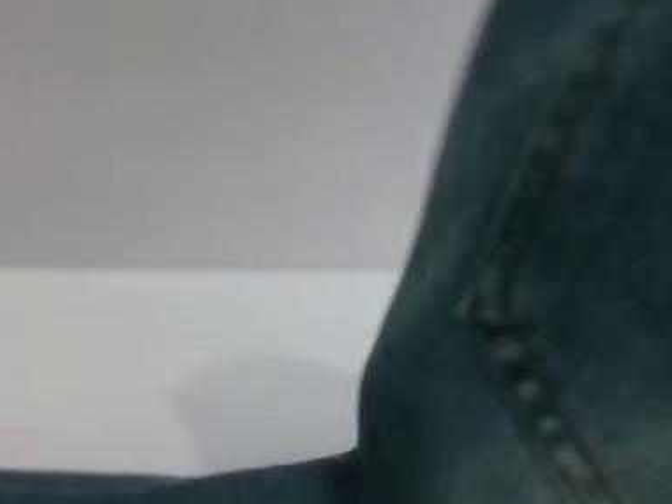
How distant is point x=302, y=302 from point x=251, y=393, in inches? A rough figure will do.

About 3in, straight-line.

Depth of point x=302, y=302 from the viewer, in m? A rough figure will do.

Around 0.42m.

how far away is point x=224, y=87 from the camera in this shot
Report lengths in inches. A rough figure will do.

15in or so.

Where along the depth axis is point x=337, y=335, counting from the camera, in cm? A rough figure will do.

Somewhere near 40cm.

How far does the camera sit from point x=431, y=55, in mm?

Approximately 421mm.

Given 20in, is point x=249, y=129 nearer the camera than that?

yes

